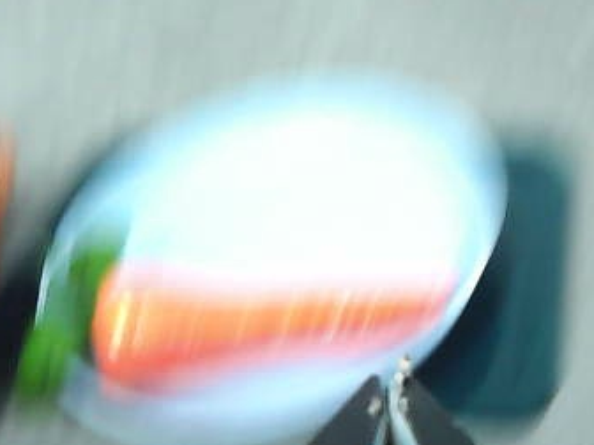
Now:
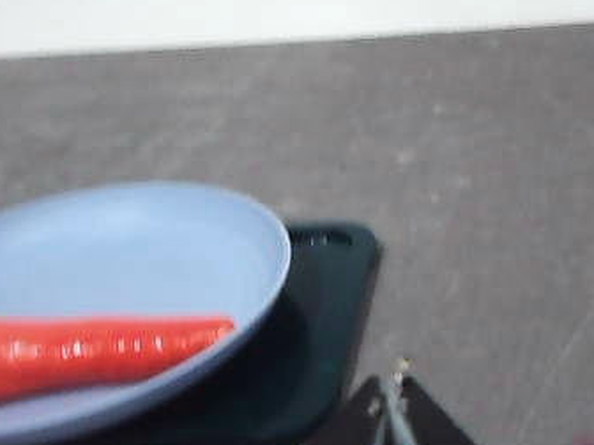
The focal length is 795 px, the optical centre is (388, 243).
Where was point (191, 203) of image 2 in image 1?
[369, 121]
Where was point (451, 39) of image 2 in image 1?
out of view
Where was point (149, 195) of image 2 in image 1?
[322, 108]
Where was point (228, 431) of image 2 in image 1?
[452, 402]
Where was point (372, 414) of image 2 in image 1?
on the gripper
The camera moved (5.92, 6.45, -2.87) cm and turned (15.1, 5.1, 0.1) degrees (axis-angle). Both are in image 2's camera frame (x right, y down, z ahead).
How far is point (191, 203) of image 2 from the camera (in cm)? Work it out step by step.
Same point in image 1: (369, 121)
Lens distortion: small
Corrected for the turn = (369, 121) rotated by (-15.1, -5.1, -0.1) degrees = (298, 332)
Disparity in y = 332 − 203 = 129 px
Pixels from centre = 332 − 243 = 89 px
Depth = (focal length × move down − pixels from centre × move ahead) ÷ disparity = (795 × 6.45 − 89 × (-2.87)) ÷ 129 = (5127.75 − (-255.43)) ÷ 129 = 5383.18 ÷ 129 = 41.7 cm
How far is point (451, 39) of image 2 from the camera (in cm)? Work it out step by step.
Same point in image 1: out of view, so can't triangulate
Depth by eye ≈ 73.0 cm
